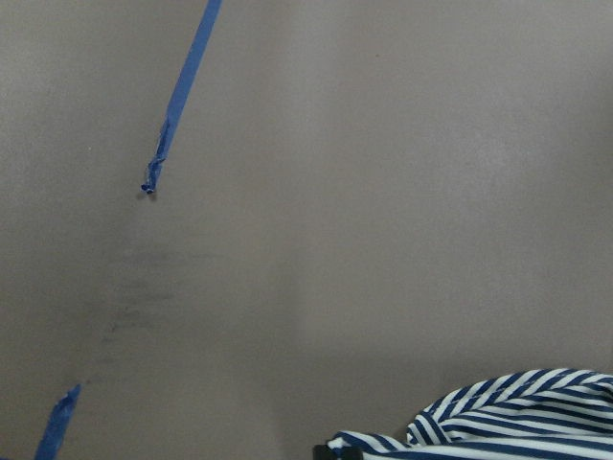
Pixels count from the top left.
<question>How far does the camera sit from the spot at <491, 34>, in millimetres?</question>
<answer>330mm</answer>
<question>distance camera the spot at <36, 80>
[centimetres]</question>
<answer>28.7cm</answer>
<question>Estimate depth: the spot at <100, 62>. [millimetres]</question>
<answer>295mm</answer>
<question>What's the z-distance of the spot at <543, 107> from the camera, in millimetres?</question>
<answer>307mm</answer>
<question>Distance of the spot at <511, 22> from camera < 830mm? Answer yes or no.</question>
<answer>yes</answer>
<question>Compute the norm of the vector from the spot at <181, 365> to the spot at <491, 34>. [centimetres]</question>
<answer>31.2cm</answer>
